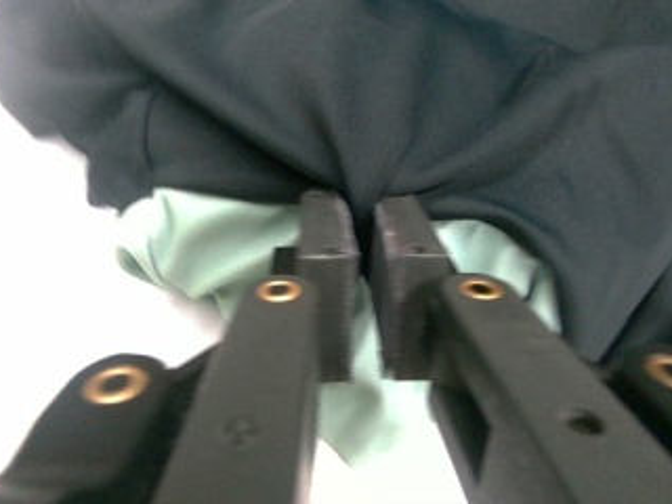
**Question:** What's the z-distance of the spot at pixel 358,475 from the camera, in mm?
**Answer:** 135

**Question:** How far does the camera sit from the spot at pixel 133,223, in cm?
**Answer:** 12.7

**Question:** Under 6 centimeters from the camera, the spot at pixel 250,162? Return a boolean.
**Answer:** false

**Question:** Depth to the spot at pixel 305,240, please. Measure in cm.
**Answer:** 9.5

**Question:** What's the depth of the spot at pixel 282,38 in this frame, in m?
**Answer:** 0.124

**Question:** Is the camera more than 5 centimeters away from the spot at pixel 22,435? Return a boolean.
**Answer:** true

